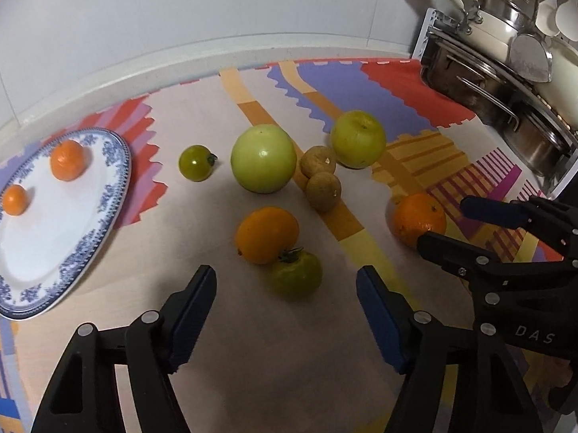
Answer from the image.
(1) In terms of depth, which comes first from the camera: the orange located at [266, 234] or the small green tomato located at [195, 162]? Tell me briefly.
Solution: That would be the orange.
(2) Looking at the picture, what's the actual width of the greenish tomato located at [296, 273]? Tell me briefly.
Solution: Around 27 millimetres across.
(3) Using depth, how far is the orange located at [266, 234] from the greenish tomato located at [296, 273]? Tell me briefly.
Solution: I get 26 millimetres.
